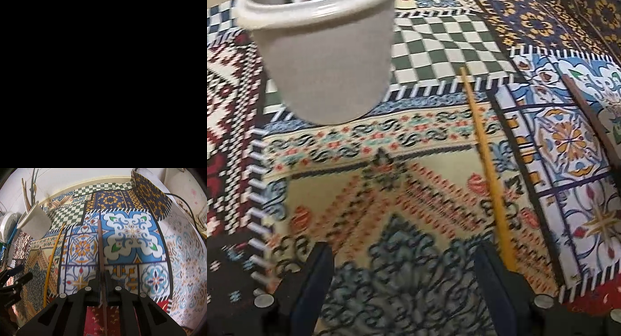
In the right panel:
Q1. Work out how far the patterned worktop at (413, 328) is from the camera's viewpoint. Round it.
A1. Maybe 0.12 m.

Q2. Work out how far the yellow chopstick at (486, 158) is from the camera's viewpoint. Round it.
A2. Maybe 0.17 m.

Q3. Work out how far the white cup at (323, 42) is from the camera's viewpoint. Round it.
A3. Maybe 0.11 m.

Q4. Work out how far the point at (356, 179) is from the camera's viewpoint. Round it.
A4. Maybe 0.16 m.

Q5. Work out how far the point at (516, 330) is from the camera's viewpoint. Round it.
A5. Maybe 0.07 m.

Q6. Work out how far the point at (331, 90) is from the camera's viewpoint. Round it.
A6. Maybe 0.15 m.

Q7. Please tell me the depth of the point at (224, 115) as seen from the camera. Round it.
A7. About 0.17 m from the camera.

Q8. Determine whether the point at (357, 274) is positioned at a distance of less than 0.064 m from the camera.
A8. nope

